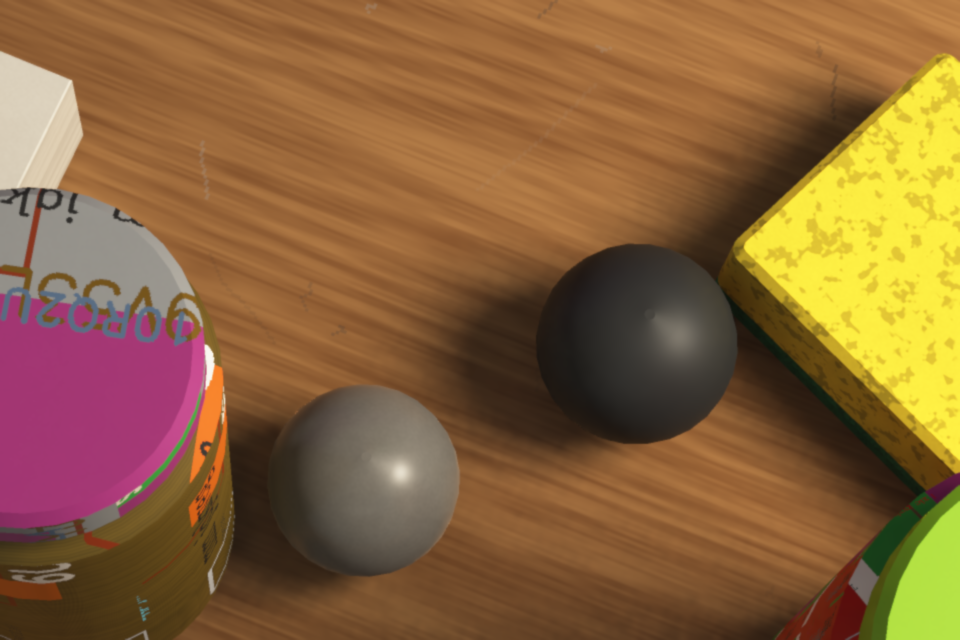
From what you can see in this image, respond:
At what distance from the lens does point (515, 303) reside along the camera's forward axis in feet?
1.90

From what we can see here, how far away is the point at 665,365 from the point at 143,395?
14.1 centimetres

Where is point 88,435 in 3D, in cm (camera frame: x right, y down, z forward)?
(-6.4, 1.9, 42.7)

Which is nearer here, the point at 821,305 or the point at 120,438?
the point at 120,438

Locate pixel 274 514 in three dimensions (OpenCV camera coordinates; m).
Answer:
(-0.043, 0.040, 0.541)

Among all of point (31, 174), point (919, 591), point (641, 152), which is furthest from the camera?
point (641, 152)

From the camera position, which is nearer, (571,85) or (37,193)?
(37,193)

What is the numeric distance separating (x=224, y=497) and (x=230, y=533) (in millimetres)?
39

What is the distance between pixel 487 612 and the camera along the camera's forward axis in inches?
21.97

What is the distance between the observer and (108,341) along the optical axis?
43.2cm

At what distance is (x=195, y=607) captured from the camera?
53.7cm

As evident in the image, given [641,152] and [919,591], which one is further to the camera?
[641,152]

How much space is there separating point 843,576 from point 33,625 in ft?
0.50

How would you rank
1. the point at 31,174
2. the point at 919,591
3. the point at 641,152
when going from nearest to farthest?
the point at 919,591 < the point at 31,174 < the point at 641,152

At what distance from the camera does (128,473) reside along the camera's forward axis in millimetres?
426

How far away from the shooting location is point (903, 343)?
550 millimetres

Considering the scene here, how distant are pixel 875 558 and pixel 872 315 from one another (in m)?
0.12

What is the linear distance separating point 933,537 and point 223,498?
144 mm

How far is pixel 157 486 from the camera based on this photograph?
1.436ft

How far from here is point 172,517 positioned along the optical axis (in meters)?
0.45

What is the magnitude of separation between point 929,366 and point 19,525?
8.36 inches

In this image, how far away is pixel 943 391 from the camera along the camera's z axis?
548 mm

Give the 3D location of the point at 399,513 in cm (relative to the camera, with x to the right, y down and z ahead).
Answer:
(-1.6, 3.9, 52.7)
